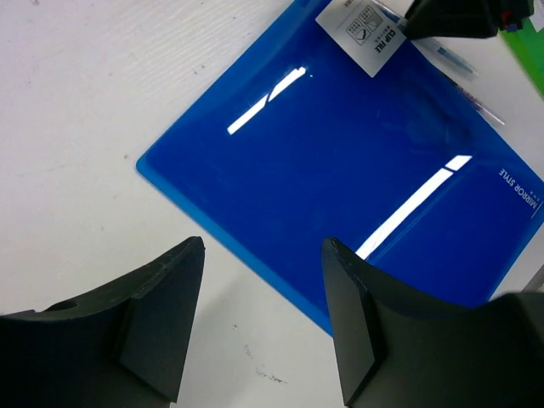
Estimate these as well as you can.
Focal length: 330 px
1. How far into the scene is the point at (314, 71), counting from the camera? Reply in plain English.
About 11.0 in from the camera.
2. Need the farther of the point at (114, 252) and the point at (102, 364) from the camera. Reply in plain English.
the point at (114, 252)
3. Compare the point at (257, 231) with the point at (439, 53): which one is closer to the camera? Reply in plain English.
Pretty sure it's the point at (257, 231).
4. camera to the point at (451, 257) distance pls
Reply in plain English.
I'd estimate 11.7 in.
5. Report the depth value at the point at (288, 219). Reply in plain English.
Looks like 10.5 in.
